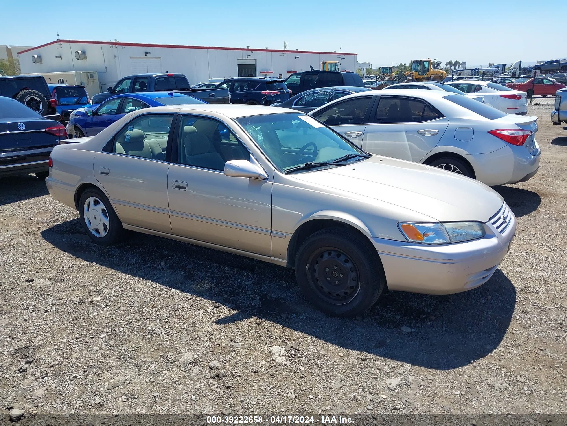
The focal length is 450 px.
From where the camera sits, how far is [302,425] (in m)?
2.54

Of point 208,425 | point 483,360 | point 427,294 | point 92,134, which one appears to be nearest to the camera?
point 208,425

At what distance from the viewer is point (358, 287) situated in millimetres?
3459

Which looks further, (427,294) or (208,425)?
(427,294)

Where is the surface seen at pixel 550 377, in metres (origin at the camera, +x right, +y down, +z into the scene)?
(1.70, 1.05, 2.87)

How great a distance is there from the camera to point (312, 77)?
60.7 feet

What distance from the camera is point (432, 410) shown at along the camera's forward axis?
2.61 m

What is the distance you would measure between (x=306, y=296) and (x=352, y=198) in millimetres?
912

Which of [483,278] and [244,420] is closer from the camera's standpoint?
[244,420]

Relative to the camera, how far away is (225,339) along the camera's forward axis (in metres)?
3.35

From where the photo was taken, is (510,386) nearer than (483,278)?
Yes

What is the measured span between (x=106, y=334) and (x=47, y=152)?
5.71 m

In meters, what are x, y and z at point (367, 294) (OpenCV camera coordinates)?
(0.63, 0.61, 3.38)

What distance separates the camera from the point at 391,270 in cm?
329

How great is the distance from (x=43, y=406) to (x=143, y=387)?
0.58 m

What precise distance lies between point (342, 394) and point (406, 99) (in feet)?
16.3

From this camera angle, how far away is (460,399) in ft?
8.81

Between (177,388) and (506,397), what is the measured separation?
2.02 metres

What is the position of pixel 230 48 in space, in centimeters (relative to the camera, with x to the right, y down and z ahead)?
(-479, -1483, 4066)

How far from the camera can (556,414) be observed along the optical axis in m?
2.56

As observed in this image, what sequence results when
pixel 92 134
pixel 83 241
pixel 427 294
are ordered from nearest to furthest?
pixel 427 294 < pixel 83 241 < pixel 92 134

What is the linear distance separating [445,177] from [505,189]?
403 centimetres

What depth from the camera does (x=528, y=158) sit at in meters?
6.18
